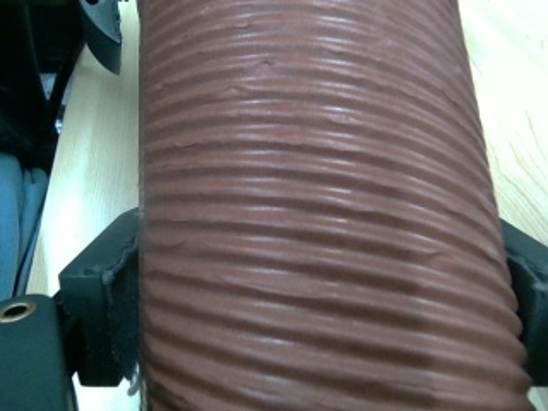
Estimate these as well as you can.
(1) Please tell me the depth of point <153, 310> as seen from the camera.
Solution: Estimated at 6.2 cm.
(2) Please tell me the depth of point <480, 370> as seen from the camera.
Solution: Estimated at 5.3 cm.
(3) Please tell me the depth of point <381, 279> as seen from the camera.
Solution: Estimated at 5.1 cm.
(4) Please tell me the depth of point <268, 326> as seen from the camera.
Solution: Estimated at 5.0 cm.
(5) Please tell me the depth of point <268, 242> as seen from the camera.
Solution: Estimated at 5.2 cm.
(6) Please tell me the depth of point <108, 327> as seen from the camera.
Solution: Estimated at 6.8 cm.
